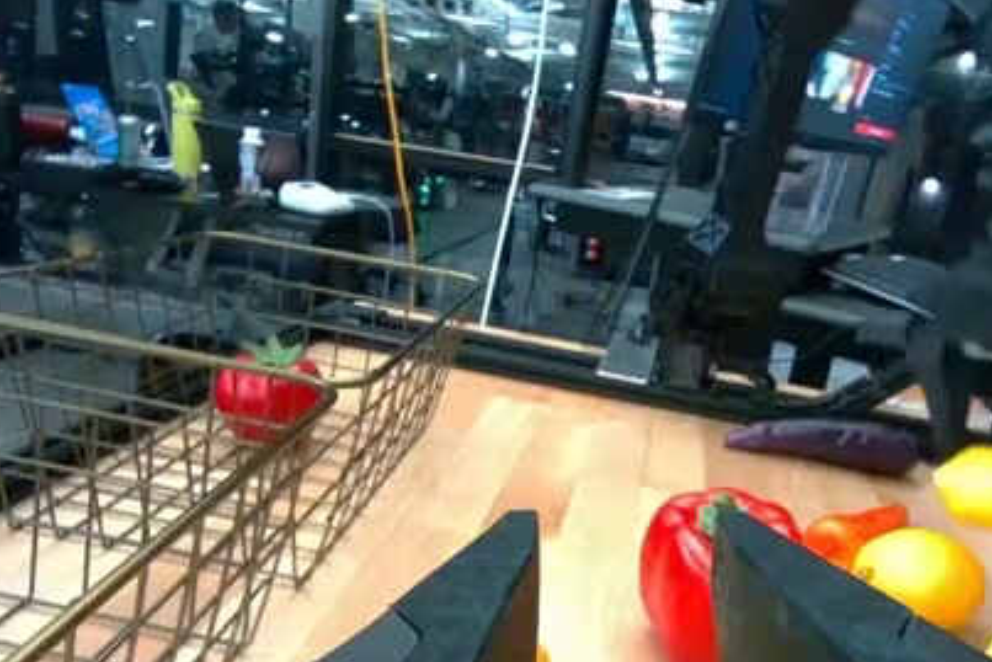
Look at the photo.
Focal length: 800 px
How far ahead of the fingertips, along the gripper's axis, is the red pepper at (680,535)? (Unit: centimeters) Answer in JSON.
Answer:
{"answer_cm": 23.6}
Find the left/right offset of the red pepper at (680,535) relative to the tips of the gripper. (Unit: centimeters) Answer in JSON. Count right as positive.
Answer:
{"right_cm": 4.6}
